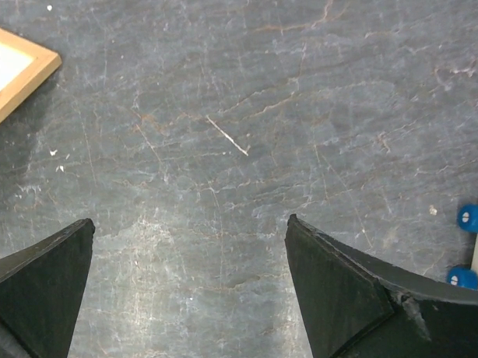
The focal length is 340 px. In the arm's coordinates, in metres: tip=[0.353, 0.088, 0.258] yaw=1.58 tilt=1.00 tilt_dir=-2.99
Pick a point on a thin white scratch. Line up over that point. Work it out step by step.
Thin white scratch: pixel (211, 121)
Going straight down, the gripper lands at: (236, 223)
Error right in the image ≈ -0.028 m
Error up in the image ≈ 0.121 m
Image right, in the arm's axes = (cos(yaw), sin(yaw)) = (cos(1.58), sin(1.58)) = (-0.009, 1.000)
Image up, in the arm's axes = (-sin(yaw), cos(yaw)) = (-1.000, -0.009)
Move = error right × image right + error up × image up = -0.028 × (-0.009, 1.000) + 0.121 × (-1.000, -0.009) = (-0.121, -0.029) m
Goal = tip + move = (0.353, 0.088) + (-0.121, -0.029) = (0.232, 0.059) m
Length of the move = √((-0.121)² + (-0.029)²) = 0.124 m
Already lined up (within 0.02 m)? 0.124 ≥ 0.02, so no
